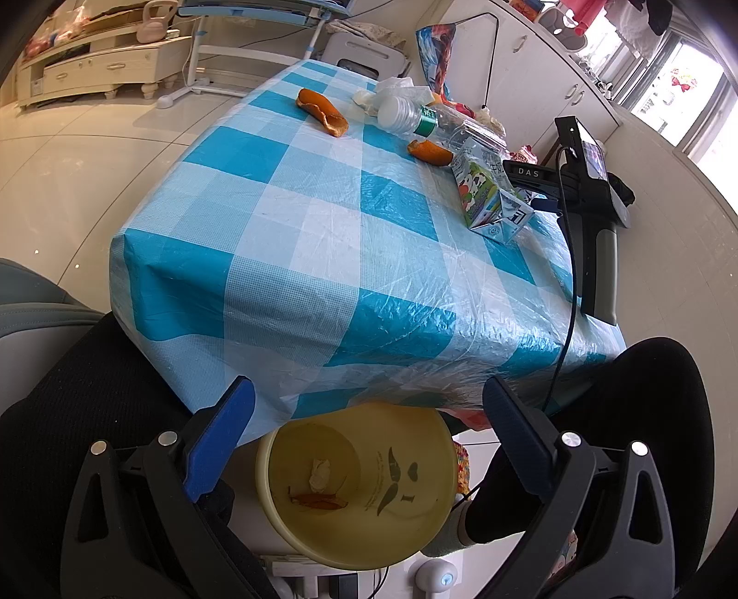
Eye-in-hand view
pixel column 164, row 118 to pixel column 588, row 275 straight line (meters): 1.333
pixel column 141, row 211-to-pixel column 164, row 118 depth gap (meters): 0.637
3D dist pixel column 187, row 317 to pixel column 158, row 242 (meters): 0.038
sensor-to-pixel column 187, row 317 distance (meters): 0.112
